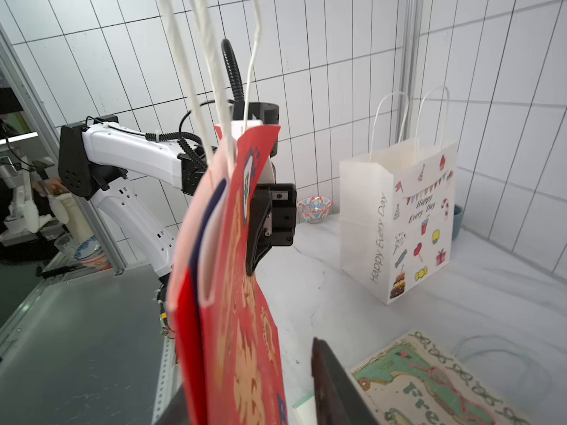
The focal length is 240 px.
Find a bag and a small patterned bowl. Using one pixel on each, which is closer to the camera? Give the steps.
Bag: pixel (395, 183), depth ≈ 39.8 cm
Small patterned bowl: pixel (314, 206), depth ≈ 82.8 cm
Compare the depths: 39.8 < 82.8
Closer to the camera: bag
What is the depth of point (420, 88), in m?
0.719
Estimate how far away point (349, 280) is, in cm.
58.0
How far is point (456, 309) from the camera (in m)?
0.467
